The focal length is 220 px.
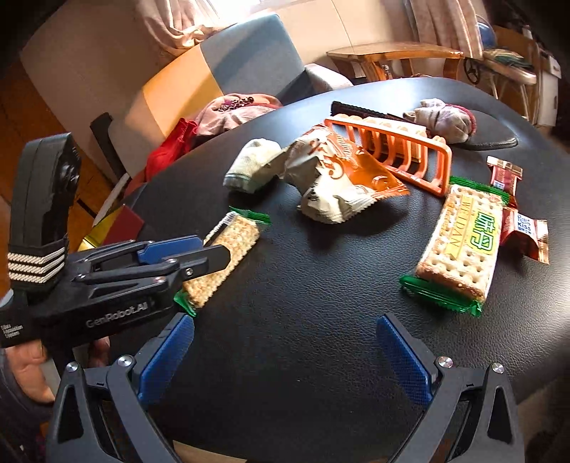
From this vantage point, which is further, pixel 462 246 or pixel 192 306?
pixel 192 306

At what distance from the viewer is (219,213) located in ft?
0.84

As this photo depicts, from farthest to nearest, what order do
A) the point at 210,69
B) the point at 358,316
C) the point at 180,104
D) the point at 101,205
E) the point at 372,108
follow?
the point at 101,205 → the point at 180,104 → the point at 210,69 → the point at 372,108 → the point at 358,316

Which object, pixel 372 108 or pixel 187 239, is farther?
pixel 372 108

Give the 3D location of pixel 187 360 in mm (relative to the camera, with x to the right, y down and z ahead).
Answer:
(-83, 94, 157)

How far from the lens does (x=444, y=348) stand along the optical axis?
9.4 centimetres

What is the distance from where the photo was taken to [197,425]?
11.9 centimetres

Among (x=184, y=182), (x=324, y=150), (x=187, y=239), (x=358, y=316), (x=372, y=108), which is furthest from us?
(x=184, y=182)

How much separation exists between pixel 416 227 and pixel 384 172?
0.05 meters

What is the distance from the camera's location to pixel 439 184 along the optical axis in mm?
151

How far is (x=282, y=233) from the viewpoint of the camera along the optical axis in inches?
7.70

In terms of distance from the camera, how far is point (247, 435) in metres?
0.11

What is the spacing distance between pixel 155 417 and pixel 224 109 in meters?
0.81

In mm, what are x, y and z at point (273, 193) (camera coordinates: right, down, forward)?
(-12, -62, 235)

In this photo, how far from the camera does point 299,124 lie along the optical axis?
0.32 meters

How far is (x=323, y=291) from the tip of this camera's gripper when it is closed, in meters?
0.03

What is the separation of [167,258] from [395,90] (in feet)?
1.51

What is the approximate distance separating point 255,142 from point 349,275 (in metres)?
0.19

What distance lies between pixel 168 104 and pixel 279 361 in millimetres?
1162

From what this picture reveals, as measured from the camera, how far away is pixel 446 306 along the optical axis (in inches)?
3.82

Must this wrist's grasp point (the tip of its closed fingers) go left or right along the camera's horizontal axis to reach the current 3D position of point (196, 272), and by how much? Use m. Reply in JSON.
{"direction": "left", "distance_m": 0.058}

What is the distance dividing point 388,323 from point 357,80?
1.21 m

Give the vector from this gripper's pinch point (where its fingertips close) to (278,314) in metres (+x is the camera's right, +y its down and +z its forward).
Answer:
(-0.006, 0.010, 0.023)

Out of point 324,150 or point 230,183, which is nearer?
point 324,150

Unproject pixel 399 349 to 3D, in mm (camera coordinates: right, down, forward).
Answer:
(51, 45, 81)

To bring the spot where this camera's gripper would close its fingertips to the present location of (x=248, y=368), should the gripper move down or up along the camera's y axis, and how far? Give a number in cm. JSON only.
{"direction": "down", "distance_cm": 4.6}

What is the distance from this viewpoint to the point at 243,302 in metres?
0.17
